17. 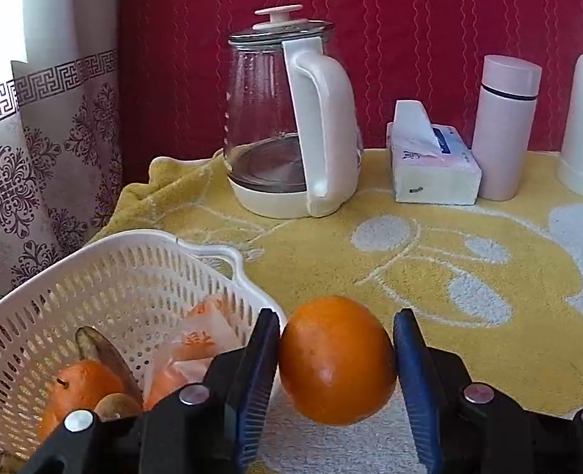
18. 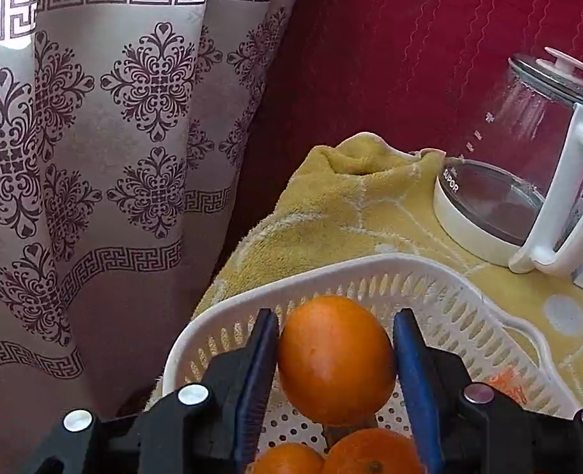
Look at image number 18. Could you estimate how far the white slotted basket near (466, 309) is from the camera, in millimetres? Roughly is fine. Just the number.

196

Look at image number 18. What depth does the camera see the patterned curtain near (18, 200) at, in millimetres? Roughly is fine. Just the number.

276

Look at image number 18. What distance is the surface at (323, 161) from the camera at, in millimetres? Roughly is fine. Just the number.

397

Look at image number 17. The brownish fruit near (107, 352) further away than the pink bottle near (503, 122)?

No

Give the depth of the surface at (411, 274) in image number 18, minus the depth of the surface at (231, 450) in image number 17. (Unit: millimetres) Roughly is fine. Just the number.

137

